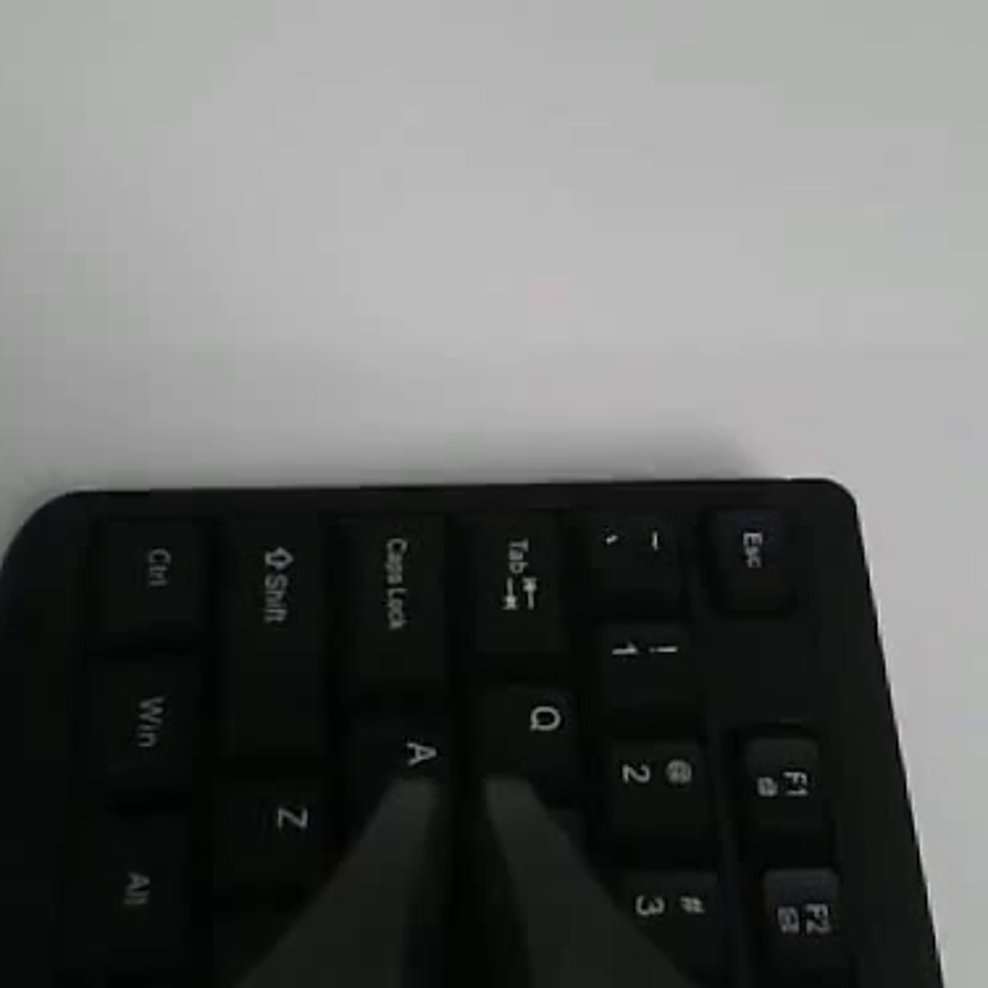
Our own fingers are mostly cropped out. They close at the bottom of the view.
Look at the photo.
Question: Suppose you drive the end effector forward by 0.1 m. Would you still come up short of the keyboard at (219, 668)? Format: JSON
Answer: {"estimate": false}

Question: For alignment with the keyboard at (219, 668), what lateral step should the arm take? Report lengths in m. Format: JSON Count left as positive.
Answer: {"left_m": 0.035}

